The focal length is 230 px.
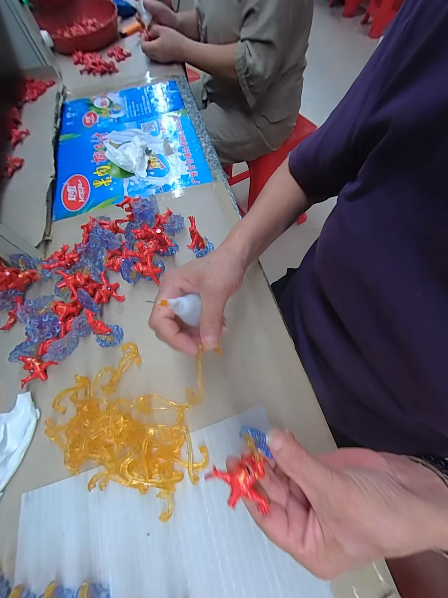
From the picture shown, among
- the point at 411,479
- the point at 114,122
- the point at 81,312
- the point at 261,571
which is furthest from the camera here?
the point at 114,122

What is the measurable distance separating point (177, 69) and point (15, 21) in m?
0.348

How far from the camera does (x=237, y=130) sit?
741mm

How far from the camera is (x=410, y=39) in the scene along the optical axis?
156 mm

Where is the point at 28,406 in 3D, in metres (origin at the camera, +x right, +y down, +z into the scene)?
(-0.231, 0.127, 0.267)

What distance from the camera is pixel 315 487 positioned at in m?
0.157

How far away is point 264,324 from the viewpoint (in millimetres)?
308

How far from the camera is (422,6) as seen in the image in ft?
0.501

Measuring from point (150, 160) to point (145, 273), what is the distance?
27.8 centimetres

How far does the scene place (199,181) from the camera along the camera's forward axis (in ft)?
1.396

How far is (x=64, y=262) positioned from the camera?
12.44 inches

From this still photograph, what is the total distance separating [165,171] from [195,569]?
555 mm

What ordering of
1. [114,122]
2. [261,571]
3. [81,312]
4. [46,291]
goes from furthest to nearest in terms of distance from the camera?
[114,122] > [46,291] > [81,312] > [261,571]

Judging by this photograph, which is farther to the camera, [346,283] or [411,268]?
[346,283]

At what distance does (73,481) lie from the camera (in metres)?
0.240

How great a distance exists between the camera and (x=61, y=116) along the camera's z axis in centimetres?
52.9

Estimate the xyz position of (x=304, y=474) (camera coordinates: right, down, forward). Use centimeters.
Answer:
(5.7, 12.5, 16.1)

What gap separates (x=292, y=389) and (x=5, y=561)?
0.337 m

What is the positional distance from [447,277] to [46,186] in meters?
0.580

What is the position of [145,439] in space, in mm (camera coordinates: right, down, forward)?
(-82, 147, 236)

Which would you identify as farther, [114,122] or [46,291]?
[114,122]

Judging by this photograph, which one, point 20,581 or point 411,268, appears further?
point 20,581

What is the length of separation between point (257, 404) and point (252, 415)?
14 millimetres
